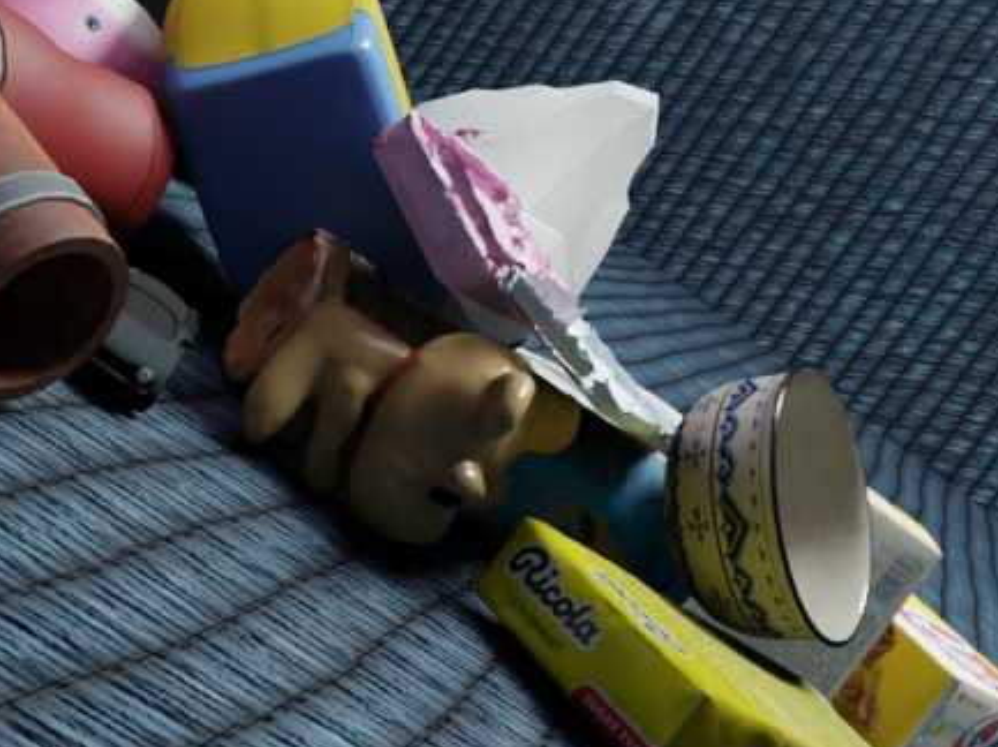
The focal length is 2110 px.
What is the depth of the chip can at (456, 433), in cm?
92.1
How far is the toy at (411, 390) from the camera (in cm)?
81.0
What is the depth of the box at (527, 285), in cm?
89.2
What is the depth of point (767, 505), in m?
0.859
